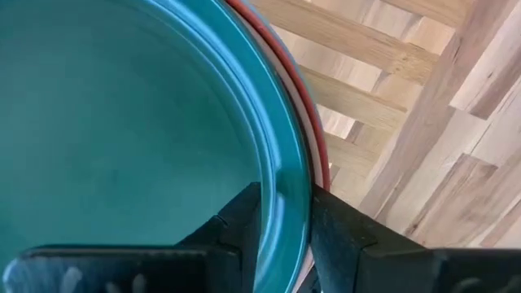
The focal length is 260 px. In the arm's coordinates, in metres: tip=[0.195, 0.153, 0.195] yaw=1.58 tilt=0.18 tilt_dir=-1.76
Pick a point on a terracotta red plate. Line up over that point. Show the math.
Terracotta red plate: pixel (320, 155)
Where the gripper would land: (286, 194)
Error right in the picture ≈ 0.013 m
Error up in the picture ≈ 0.020 m
Picture right, in the arm's axes = (cos(yaw), sin(yaw)) = (cos(1.58), sin(1.58)) = (-0.009, 1.000)
Picture up, in the arm's axes = (-sin(yaw), cos(yaw)) = (-1.000, -0.009)
Move = error right × picture right + error up × picture up = 0.013 × (-0.009, 1.000) + 0.020 × (-1.000, -0.009) = (-0.020, 0.013) m
Target = tip + move = (0.195, 0.153) + (-0.020, 0.013) = (0.175, 0.166) m
Length of the move = √((-0.020)² + 0.013²) = 0.024 m
Already lined up (within 0.02 m)? 0.024 ≥ 0.02, so no
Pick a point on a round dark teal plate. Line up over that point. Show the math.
Round dark teal plate: pixel (122, 122)
Where the gripper would land: (286, 194)
Error right in the picture ≈ -0.076 m
Error up in the picture ≈ 0.027 m
Picture right, in the arm's axes = (cos(yaw), sin(yaw)) = (cos(1.58), sin(1.58)) = (-0.009, 1.000)
Picture up, in the arm's axes = (-sin(yaw), cos(yaw)) = (-1.000, -0.009)
Move = error right × picture right + error up × picture up = -0.076 × (-0.009, 1.000) + 0.027 × (-1.000, -0.009) = (-0.026, -0.076) m
Target = tip + move = (0.195, 0.153) + (-0.026, -0.076) = (0.169, 0.077) m
Length of the move = √((-0.026)² + (-0.076)²) = 0.080 m
Already lined up (within 0.02 m)? 0.080 ≥ 0.02, so no
